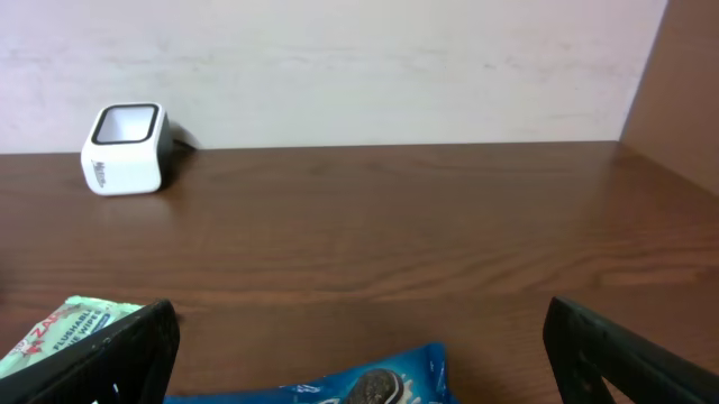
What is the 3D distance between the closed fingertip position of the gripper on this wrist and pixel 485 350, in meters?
0.23

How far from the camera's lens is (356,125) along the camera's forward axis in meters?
0.61

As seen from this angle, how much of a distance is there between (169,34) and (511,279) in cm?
54.2

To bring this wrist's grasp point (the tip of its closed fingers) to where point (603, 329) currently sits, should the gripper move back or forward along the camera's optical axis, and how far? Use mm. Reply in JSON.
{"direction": "back", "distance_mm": 20}

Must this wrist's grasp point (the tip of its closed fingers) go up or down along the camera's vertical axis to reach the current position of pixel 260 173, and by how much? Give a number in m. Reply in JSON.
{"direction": "up", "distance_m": 0.074}

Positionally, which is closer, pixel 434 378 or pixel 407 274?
pixel 434 378

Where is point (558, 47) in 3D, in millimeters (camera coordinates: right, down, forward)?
(322, -243, 575)

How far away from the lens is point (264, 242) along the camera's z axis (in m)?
0.39

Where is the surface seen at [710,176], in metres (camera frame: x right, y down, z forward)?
(0.500, -0.034, 0.510)

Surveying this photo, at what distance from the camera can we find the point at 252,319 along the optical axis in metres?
0.30

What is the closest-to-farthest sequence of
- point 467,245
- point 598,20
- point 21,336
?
1. point 21,336
2. point 467,245
3. point 598,20

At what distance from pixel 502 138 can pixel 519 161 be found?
7.7 centimetres

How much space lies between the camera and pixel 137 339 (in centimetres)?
7.7

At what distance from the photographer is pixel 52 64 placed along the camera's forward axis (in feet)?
1.69

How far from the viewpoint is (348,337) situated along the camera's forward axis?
28.9 cm

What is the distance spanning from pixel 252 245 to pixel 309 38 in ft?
1.05

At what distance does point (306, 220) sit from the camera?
0.43 meters

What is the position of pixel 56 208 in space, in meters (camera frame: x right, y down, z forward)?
(-0.374, 0.010, 0.451)

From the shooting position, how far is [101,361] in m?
0.07

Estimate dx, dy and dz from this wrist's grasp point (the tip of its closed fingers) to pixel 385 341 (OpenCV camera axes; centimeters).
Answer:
(2.4, 7.6, 19.1)

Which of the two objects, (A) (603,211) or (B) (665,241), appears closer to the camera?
(B) (665,241)

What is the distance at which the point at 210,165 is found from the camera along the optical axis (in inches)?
21.78

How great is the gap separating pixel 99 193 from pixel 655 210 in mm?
713

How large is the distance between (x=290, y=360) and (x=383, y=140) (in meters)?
0.43

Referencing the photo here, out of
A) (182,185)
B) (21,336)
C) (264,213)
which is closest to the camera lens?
(21,336)

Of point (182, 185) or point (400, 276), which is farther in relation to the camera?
point (182, 185)

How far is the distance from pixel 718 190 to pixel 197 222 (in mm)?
694
